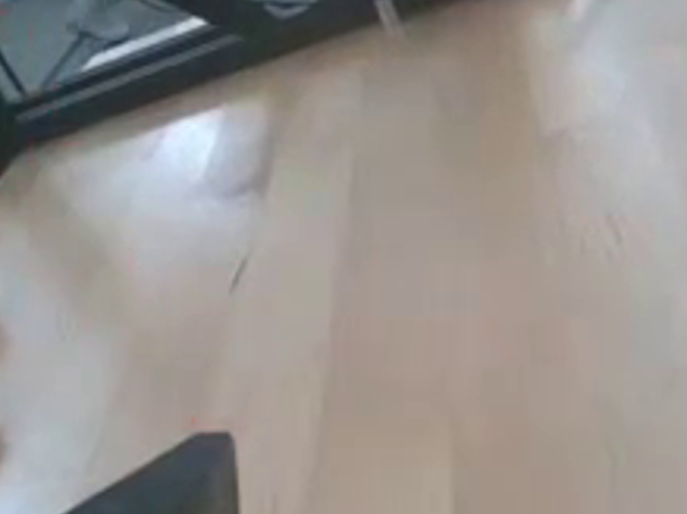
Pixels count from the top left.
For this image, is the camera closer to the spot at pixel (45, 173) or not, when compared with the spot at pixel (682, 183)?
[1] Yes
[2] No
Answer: [2] No
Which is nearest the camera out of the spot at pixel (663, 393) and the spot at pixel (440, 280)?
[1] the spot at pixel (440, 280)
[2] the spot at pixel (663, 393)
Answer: [2] the spot at pixel (663, 393)
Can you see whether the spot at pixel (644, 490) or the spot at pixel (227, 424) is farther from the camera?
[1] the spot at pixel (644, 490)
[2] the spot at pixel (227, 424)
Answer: [2] the spot at pixel (227, 424)
